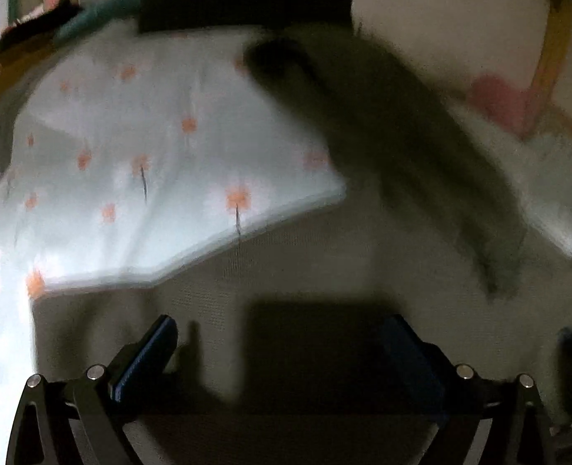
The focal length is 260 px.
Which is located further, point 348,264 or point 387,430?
point 348,264

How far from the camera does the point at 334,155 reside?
257 mm

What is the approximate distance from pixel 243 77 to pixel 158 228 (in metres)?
0.207

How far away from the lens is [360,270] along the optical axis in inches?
7.29

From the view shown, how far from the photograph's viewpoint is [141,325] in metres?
0.142

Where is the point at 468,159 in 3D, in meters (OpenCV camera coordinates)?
(0.216, -0.090, 0.238)

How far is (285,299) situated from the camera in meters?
0.168

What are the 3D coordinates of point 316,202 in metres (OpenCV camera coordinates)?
(0.028, -0.028, 0.232)

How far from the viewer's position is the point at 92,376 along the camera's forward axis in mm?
57

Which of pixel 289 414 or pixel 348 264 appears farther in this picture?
pixel 348 264

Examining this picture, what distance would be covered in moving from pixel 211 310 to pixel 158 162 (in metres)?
0.195

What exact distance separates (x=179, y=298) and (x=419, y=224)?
205mm

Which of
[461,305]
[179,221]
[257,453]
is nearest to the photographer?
[257,453]

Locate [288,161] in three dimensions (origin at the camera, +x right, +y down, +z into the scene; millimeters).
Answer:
(3, -76, 270)

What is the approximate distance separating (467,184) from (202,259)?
0.274 metres

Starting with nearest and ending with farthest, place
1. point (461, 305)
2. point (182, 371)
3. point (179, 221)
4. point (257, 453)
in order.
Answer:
point (257, 453) < point (182, 371) < point (461, 305) < point (179, 221)

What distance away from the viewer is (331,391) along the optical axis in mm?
129

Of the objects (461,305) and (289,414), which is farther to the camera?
(461,305)

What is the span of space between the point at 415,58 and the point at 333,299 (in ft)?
3.461

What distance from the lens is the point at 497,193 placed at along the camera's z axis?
22.7 cm

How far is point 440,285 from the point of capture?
0.180 m

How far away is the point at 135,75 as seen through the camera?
25.7cm

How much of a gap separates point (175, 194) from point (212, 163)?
0.179 feet
